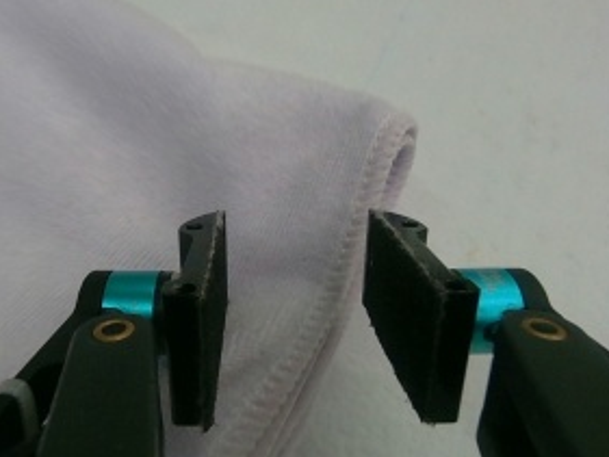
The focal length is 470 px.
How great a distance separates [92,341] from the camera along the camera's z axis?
0.205ft

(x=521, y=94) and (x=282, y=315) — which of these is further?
(x=521, y=94)

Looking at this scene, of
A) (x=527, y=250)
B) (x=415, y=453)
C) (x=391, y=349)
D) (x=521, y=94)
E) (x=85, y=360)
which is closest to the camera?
(x=85, y=360)

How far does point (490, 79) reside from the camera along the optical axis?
0.651 feet

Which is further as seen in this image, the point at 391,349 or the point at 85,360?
the point at 391,349

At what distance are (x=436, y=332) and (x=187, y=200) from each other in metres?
0.086

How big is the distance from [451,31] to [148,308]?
0.624ft

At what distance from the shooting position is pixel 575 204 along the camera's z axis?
171mm

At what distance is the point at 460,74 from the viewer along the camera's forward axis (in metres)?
0.198

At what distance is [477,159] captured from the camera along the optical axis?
17.6cm

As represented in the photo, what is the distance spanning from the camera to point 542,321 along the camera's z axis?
2.94 inches

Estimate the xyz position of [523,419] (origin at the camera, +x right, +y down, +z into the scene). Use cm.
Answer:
(2.8, 2.5, 6.4)

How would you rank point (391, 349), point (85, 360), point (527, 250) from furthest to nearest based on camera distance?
1. point (527, 250)
2. point (391, 349)
3. point (85, 360)

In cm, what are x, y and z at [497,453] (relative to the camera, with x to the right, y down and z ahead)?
(2.9, 3.4, 7.4)

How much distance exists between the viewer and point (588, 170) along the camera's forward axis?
0.179 meters

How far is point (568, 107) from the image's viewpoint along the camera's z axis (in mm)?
195

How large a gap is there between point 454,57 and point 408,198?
77mm

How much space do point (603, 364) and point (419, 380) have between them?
0.087 feet

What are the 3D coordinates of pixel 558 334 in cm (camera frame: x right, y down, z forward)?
(3.6, 1.5, 7.2)

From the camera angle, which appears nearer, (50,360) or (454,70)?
(50,360)

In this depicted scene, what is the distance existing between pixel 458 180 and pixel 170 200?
98 mm

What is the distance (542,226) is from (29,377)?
0.514ft

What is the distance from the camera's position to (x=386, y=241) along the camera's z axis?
94mm
